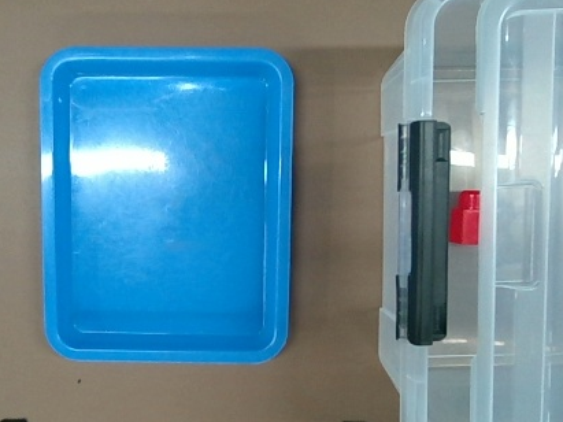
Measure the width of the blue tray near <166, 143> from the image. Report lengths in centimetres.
The blue tray near <166, 143>: about 26.2 centimetres.
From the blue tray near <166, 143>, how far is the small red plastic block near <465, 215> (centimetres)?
Approximately 32.6 centimetres.
